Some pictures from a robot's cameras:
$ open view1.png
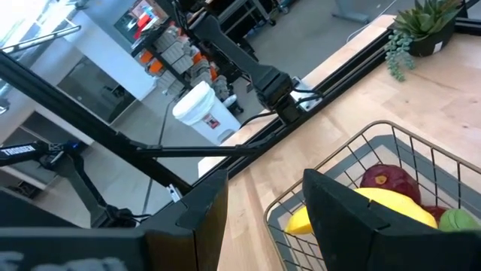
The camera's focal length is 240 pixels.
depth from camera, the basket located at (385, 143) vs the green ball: farther
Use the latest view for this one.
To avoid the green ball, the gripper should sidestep left.
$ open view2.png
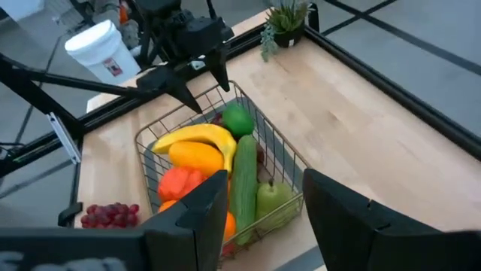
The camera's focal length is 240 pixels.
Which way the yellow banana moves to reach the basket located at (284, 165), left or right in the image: right.
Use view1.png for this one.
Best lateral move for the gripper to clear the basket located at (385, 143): left.
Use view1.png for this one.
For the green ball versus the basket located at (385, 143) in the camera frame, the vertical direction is down.
